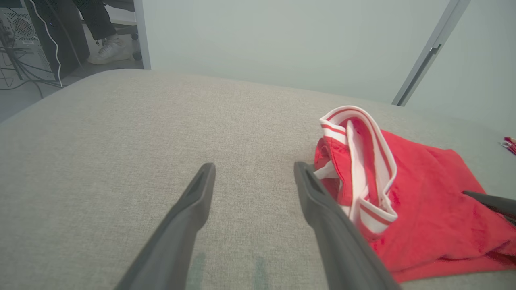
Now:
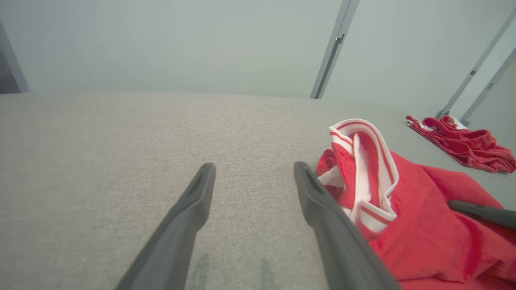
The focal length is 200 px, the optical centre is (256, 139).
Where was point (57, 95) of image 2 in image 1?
[192, 74]
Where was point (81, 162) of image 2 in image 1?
[224, 121]
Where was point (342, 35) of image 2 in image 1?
[438, 45]
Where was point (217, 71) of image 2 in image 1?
[301, 70]
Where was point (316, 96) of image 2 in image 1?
[398, 104]
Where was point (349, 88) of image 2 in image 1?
[437, 102]
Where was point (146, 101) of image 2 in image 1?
[256, 87]
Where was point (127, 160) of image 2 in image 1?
[254, 126]
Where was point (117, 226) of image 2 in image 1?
[256, 166]
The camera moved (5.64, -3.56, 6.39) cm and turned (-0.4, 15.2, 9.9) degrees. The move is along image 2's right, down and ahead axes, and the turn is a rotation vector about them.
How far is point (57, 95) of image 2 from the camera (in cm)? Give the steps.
Same point in image 1: (192, 74)
Lens distortion: too large to triangulate
Depth: about 30.9 cm
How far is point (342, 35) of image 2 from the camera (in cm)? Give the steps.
Same point in image 1: (438, 45)
Lens distortion: too large to triangulate
Depth: about 69.3 cm
